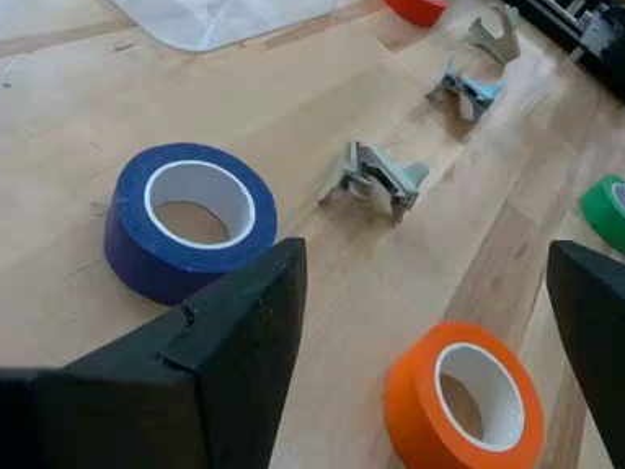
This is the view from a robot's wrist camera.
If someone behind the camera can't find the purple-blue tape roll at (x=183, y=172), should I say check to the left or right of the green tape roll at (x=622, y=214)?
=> left
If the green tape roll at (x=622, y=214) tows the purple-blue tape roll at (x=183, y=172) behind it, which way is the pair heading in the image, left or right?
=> right
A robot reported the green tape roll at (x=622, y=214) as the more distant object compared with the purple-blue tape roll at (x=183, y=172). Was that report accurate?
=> yes
